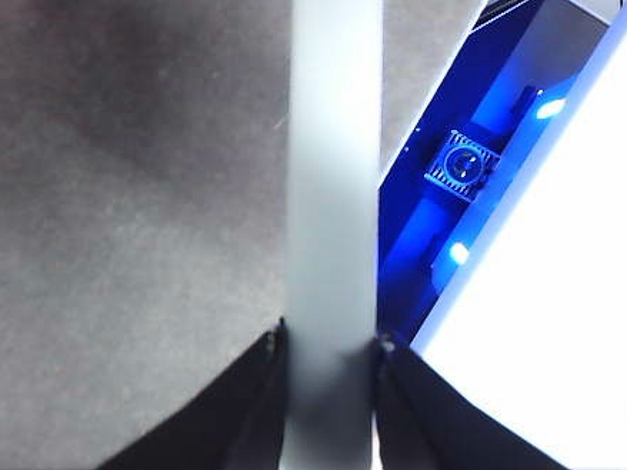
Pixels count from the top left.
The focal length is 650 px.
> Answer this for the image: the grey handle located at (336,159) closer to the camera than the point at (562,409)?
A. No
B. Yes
B.
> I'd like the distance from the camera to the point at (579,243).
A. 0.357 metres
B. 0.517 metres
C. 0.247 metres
C.
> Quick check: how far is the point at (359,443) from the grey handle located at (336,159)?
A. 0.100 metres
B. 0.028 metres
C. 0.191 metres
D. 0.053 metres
D.
